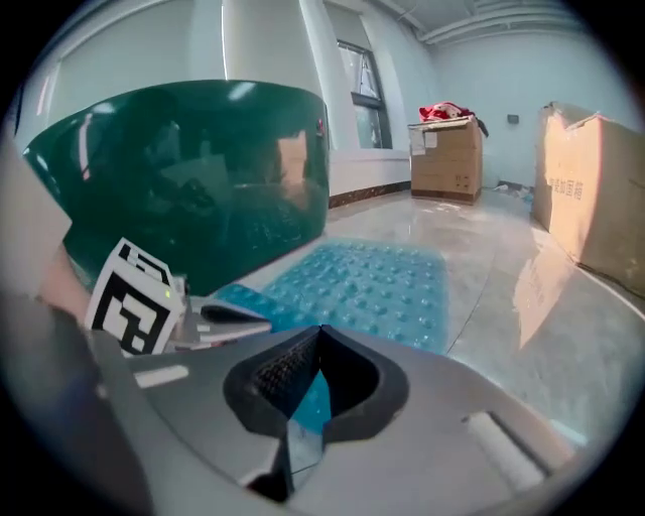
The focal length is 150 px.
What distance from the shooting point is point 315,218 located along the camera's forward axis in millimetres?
579

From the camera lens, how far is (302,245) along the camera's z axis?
583mm

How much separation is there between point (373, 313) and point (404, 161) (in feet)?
5.576

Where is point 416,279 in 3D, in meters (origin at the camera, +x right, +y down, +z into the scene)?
(0.203, 0.057, 0.302)

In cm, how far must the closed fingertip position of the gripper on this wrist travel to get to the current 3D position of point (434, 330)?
21.2

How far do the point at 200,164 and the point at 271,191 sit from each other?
0.203m

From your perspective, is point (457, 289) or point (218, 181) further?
point (218, 181)

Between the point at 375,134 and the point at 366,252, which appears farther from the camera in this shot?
the point at 375,134

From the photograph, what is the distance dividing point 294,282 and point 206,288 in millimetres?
275

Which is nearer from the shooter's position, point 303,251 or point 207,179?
point 207,179

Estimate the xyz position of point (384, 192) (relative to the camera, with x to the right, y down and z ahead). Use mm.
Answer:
(573, -571, 1333)

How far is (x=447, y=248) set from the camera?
37.9 cm

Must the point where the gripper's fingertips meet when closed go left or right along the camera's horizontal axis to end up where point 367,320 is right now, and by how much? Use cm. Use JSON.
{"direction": "right", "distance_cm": 8.2}

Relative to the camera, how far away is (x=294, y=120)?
364 mm

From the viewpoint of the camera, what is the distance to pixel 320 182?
530 millimetres

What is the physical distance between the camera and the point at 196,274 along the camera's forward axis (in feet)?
1.146

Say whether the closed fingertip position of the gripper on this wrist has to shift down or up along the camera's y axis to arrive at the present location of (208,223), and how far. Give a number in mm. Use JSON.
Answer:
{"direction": "up", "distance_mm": 130}

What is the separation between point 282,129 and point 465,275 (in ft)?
1.958

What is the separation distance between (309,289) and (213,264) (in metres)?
0.284

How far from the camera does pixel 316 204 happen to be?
1.820ft

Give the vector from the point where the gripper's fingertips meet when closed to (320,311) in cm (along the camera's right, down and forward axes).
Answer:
(0.2, 5.8, 17.4)

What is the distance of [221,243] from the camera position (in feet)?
1.221

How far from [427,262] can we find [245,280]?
514 mm

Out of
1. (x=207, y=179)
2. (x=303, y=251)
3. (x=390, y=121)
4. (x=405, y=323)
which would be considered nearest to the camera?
(x=405, y=323)

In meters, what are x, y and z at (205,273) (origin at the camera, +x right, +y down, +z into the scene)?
(-0.333, 0.056, 0.366)

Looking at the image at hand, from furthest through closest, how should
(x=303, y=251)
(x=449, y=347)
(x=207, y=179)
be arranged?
(x=303, y=251) > (x=207, y=179) > (x=449, y=347)

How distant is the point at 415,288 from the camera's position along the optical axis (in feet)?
0.924
